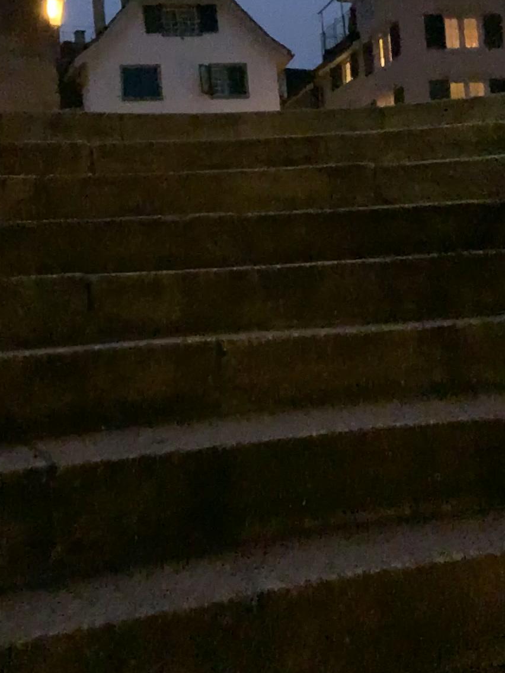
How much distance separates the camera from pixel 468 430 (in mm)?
1866

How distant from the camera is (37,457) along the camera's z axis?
163 centimetres

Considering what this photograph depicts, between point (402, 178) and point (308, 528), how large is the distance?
69.9 inches

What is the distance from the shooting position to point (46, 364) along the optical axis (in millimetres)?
2003

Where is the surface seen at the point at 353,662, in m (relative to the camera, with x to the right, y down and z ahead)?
(0.15, 0.49, 1.46)

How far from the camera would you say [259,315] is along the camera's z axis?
2.36 m

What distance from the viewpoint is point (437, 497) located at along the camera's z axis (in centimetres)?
183

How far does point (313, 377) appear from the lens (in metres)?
2.12

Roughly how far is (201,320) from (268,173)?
1.03 meters

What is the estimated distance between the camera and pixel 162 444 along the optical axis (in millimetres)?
1724

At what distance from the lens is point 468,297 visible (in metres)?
2.47

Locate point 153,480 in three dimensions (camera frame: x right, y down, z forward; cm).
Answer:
(-17, 25, 168)

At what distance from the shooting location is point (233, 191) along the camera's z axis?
3.03 meters

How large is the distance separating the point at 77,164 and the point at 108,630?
2041 mm

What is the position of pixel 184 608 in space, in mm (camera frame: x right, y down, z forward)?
(-98, 387, 1379)
